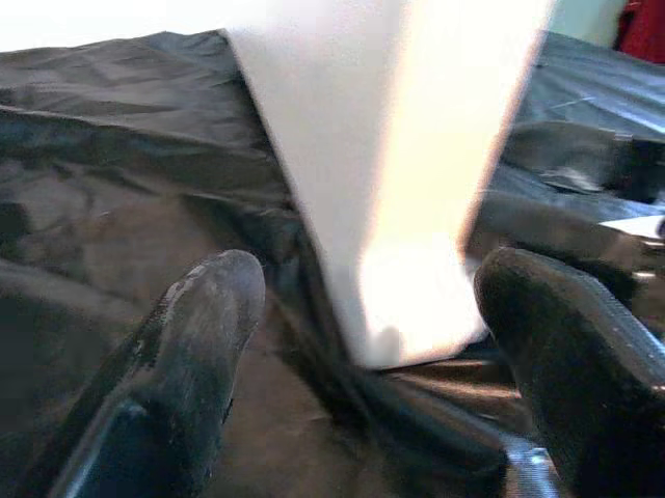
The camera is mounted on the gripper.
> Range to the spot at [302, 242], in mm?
It's about 229mm away.
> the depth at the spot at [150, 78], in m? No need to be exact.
0.39m.
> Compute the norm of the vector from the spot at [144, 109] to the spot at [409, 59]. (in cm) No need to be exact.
Somewhere around 29cm.
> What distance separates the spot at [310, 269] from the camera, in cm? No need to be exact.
I'd estimate 22cm.
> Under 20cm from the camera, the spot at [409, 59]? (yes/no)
Yes.
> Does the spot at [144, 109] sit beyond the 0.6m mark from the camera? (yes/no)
No.
